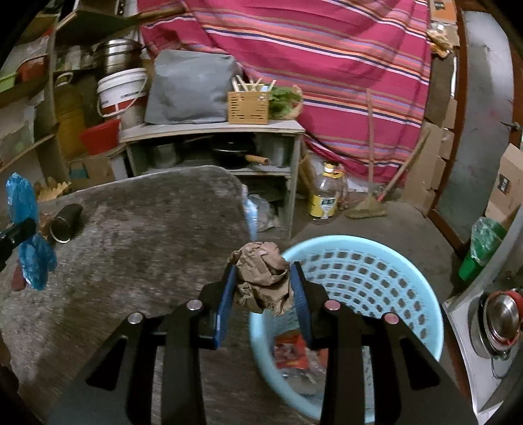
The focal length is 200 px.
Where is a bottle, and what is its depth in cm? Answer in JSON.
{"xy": [322, 205], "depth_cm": 105.1}
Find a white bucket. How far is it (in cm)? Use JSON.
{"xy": [118, 90], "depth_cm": 66.5}
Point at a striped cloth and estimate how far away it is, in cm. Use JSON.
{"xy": [338, 49], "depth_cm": 77.4}
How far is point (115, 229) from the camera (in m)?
0.294
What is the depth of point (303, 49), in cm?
78.5
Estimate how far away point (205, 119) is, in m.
0.744
